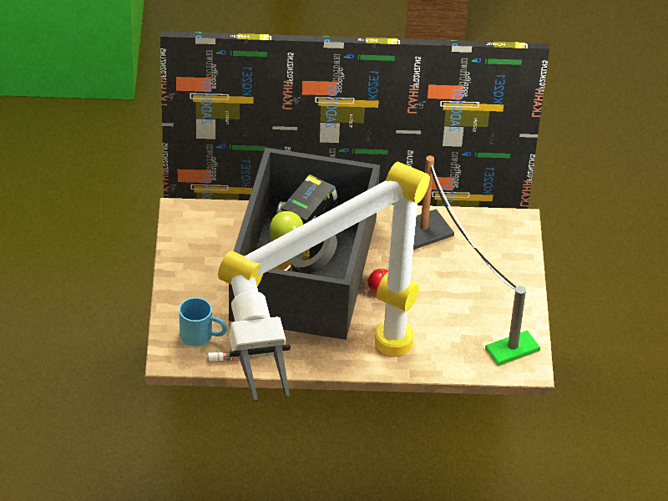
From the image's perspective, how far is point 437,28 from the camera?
22.021 feet

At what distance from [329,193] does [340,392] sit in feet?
3.027

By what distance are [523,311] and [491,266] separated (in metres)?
0.126

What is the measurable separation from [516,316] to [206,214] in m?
0.794

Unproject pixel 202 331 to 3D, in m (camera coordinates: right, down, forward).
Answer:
(-0.281, 0.172, 4.876)

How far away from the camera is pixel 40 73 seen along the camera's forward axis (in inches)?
256.36

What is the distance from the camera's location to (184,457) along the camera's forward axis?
565.5 cm

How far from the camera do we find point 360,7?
272.37 inches

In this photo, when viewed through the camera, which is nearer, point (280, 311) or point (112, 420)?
point (280, 311)

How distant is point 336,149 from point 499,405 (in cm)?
84.1

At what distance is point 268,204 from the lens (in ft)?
17.058

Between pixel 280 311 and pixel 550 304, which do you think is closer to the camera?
pixel 280 311

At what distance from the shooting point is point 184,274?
5054 millimetres

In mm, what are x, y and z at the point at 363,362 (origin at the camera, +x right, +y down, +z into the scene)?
(63, 240, 4888)

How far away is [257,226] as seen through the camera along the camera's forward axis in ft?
16.671

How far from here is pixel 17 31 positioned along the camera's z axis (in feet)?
21.007

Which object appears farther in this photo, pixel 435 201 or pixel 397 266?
pixel 435 201
